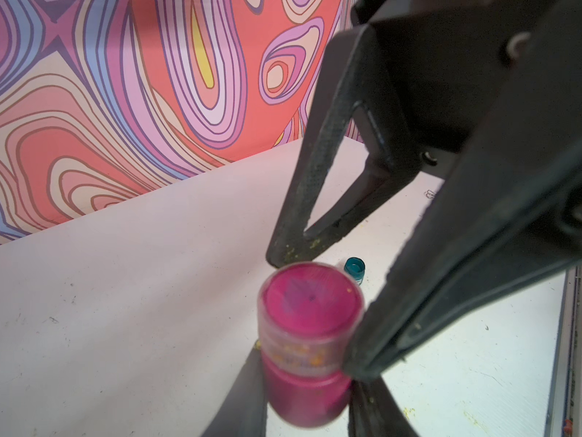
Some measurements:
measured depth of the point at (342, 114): 9.1 cm
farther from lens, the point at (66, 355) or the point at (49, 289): the point at (49, 289)
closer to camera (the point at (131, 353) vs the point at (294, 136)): the point at (131, 353)
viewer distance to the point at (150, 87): 49.2 cm
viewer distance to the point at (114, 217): 49.4 cm
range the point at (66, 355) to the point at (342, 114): 40.5 cm
